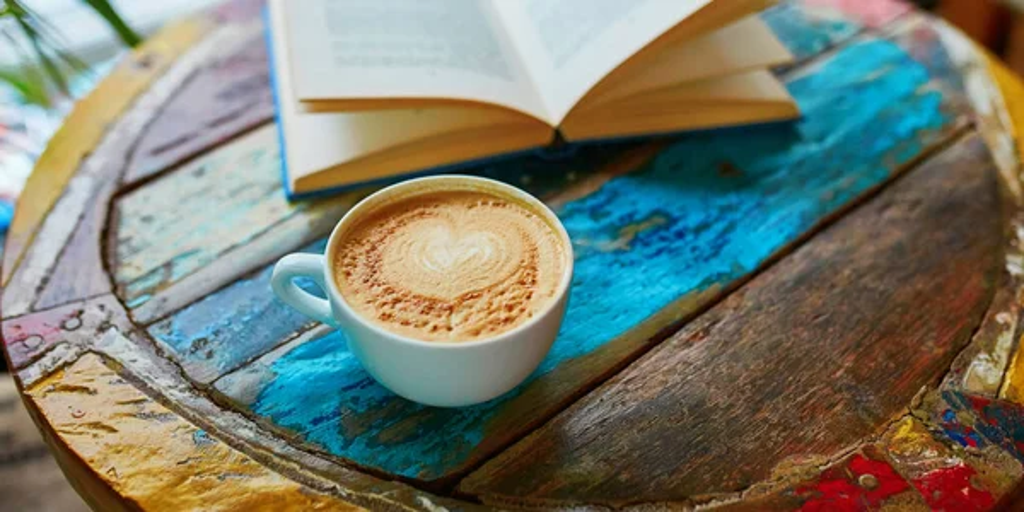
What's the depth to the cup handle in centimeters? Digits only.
49

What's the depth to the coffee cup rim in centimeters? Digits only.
52

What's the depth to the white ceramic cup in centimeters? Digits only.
45

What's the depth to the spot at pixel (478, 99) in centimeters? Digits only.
58

